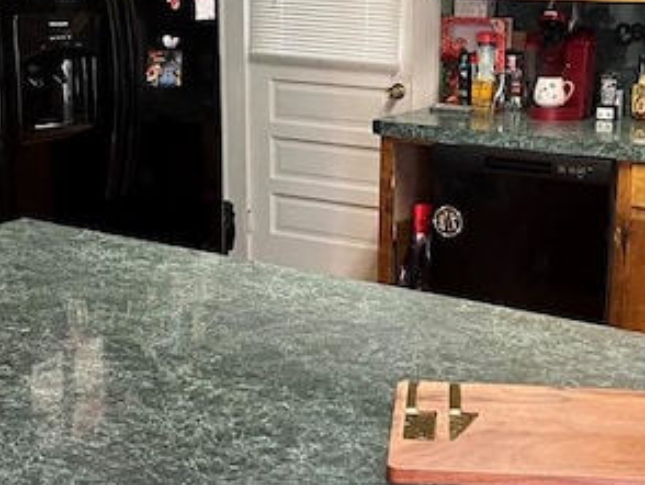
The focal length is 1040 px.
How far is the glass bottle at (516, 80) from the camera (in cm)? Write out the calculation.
Edges: (517, 50), (515, 111)
Physical span ≈ 22.3 cm
Span in the image = √((517 - 515)² + (111 - 50)²) = 61 px
Depth = focal length · physical span / span in the image = 1040 · 22.3 / 61 = 380.2 cm
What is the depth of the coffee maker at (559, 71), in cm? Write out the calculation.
Edges: (561, 7), (559, 122)
Physical span ≈ 39.9 cm
Span in the image = √((561 - 559)² + (122 - 7)²) = 115 px
Depth = focal length · physical span / span in the image = 1040 · 39.9 / 115 = 360.8 cm
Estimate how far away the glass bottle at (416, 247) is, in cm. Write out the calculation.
Edges: (422, 202), (413, 289)
Physical span ≈ 28.9 cm
Span in the image = √((422 - 413)² + (289 - 202)²) = 87 px
Depth = focal length · physical span / span in the image = 1040 · 28.9 / 87 = 345.5 cm
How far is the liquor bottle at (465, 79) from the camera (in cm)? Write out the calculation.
Edges: (464, 47), (464, 105)
Physical span ≈ 21.6 cm
Span in the image = 105 - 47 = 58 px
Depth = focal length · physical span / span in the image = 1040 · 21.6 / 58 = 387.3 cm
